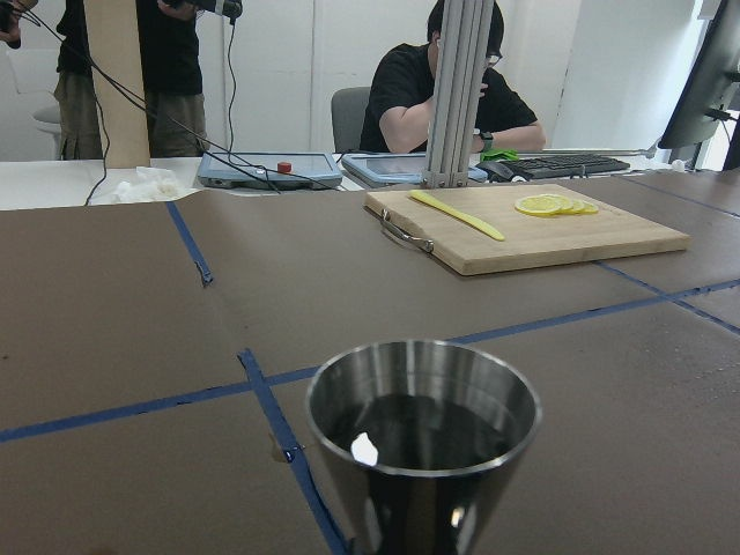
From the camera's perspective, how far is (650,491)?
0.936ft

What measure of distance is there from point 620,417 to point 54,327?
0.392 meters

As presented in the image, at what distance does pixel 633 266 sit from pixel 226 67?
2.241m

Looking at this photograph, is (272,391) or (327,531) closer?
(327,531)

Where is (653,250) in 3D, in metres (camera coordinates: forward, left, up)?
(0.626, -0.330, 0.035)

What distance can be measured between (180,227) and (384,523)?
48.7 centimetres

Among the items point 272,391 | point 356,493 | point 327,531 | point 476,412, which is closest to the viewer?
point 356,493

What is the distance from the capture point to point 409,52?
1.585 m

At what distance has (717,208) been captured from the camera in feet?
2.798

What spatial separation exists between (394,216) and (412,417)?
17.39 inches

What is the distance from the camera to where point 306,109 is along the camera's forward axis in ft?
8.708

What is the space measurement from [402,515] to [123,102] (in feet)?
3.836

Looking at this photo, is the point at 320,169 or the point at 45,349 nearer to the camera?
the point at 45,349

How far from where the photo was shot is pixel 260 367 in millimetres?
362

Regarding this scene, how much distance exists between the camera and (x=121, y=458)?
278 mm

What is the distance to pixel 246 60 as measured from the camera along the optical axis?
2430mm

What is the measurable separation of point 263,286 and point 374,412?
28.1cm

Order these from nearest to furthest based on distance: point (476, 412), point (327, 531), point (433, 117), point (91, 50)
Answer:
point (476, 412), point (327, 531), point (433, 117), point (91, 50)

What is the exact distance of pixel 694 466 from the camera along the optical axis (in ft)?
1.006

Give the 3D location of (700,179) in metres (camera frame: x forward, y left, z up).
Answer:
(1.050, -0.645, 0.198)

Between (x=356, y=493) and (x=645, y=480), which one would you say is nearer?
(x=356, y=493)

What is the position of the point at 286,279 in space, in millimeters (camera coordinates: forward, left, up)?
(488, 77, 1)

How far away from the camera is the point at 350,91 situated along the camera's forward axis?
188.2cm
